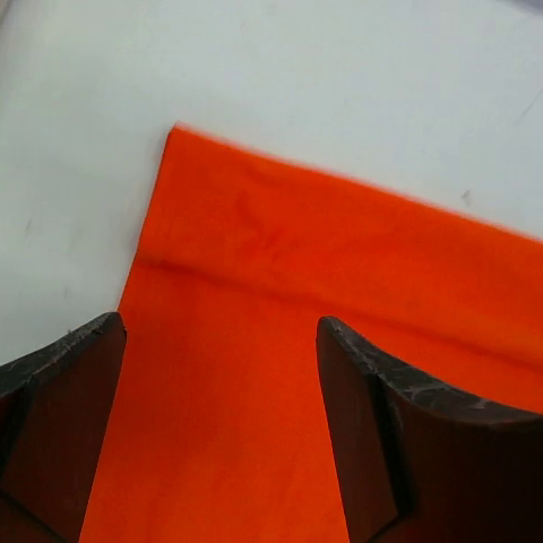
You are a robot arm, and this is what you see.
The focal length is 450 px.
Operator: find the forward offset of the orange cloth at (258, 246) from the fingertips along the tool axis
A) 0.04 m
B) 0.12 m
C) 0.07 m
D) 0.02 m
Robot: B
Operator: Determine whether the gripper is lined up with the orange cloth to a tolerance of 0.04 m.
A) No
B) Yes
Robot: A
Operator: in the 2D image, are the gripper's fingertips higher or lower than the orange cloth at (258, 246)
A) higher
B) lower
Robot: B
